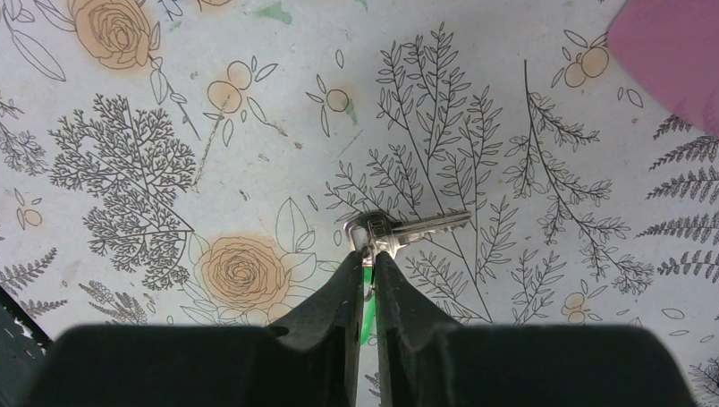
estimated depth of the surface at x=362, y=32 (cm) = 13.6
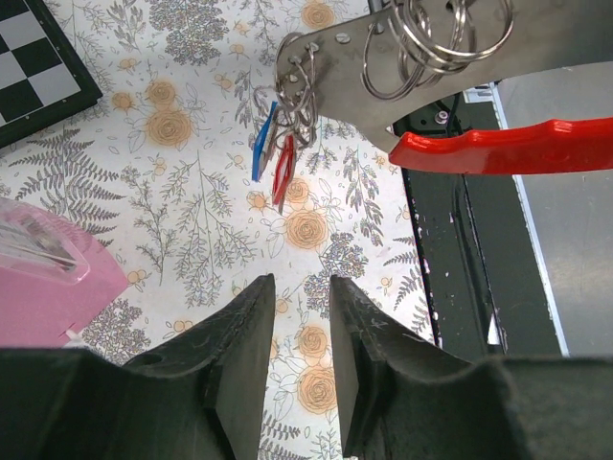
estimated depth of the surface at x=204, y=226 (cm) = 39.0
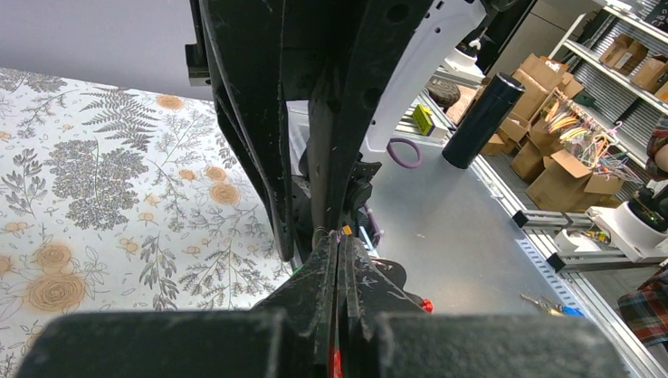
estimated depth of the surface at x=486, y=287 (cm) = 59.1
